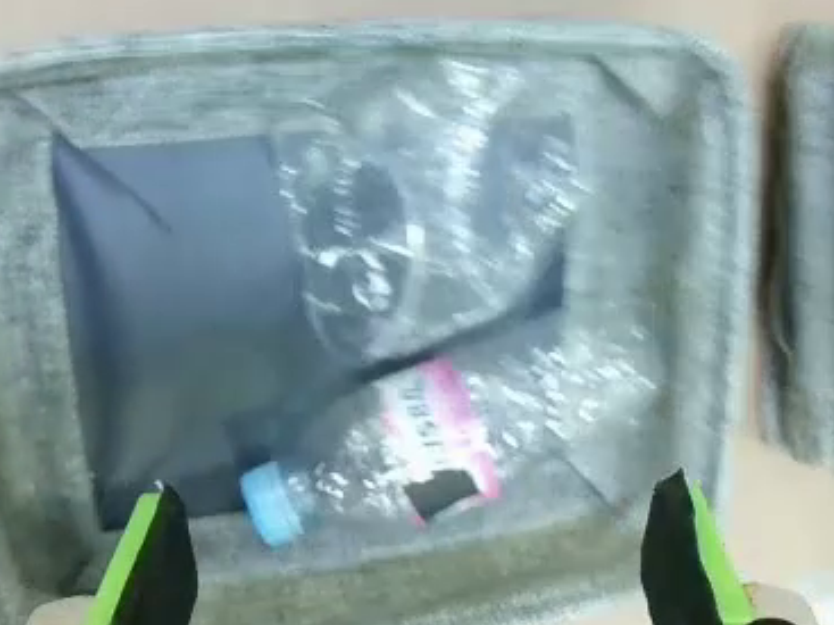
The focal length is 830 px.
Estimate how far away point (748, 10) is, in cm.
34.7
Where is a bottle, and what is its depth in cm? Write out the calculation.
Position in the image: (423, 444)
Opposite edges: (252, 520), (561, 383)
Span in pixels = √((561 − 252)² + (520 − 383)²) = 338 px
Actual span ≈ 13.2 cm
Distance = focal length × actual span / span in pixels = 830 × 13.2 / 338 = 32.4 cm
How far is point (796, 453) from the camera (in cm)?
37.5
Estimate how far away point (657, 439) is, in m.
0.336
